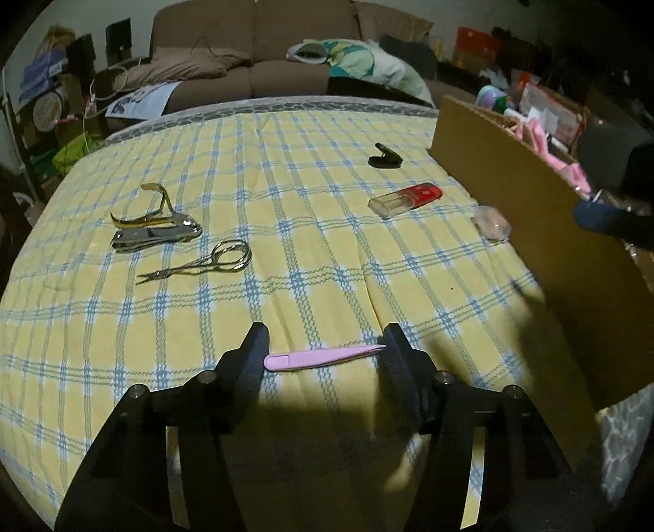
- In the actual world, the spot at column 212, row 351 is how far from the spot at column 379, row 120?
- 40.8 centimeters
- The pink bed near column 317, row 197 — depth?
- not found
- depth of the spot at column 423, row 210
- 21.0 centimeters
